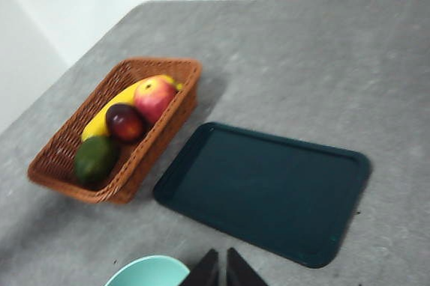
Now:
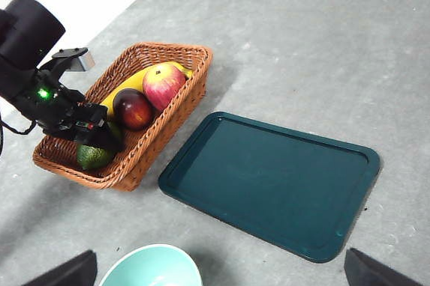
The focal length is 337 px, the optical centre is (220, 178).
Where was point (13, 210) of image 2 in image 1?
[8, 227]
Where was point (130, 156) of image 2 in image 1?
[123, 169]
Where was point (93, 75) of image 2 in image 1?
[85, 91]
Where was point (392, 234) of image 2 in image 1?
[385, 236]
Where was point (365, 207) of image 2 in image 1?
[358, 211]
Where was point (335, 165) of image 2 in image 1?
[326, 170]
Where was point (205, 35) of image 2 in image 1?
[195, 48]
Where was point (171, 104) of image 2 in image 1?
[162, 116]
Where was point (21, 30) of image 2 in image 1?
moved
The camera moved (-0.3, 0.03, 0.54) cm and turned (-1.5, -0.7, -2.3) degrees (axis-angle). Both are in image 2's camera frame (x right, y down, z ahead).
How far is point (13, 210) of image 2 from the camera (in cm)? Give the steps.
Same point in image 1: (8, 227)
Lens distortion: small
Corrected for the turn = (8, 227) rotated by (1.5, 0.7, 2.3) degrees = (13, 209)
Parallax in y = 209 - 210 = -1 px, too small to triangulate
Depth ≈ 55.7 cm
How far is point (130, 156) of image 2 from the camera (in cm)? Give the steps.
Same point in image 1: (123, 169)
Lens distortion: small
Corrected for the turn = (123, 169) rotated by (1.5, 0.7, 2.3) degrees = (128, 156)
Parallax in x = 128 - 130 = -2 px, too small to triangulate
Depth ≈ 45.5 cm
